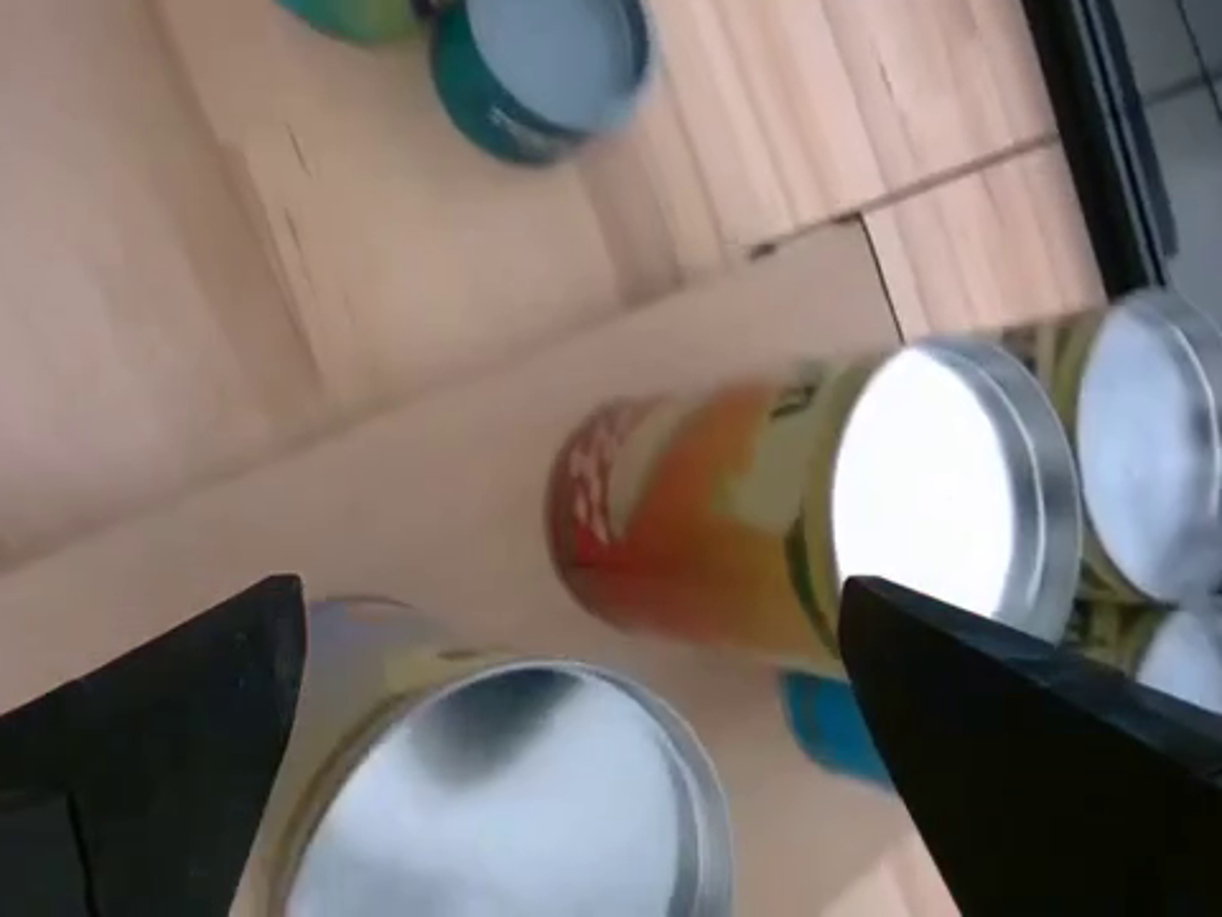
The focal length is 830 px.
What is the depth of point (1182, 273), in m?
0.427
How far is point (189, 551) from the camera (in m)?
0.185
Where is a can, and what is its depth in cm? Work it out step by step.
Location: (540, 62)
Opposite edges: (436, 82), (645, 82)
Apparent size = 645 - 436 = 209 px
Physical size ≈ 6.6 cm
Distance = focal length * physical size / apparent size = 830 * 6.6 / 209 = 26.2 cm
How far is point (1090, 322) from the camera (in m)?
0.174
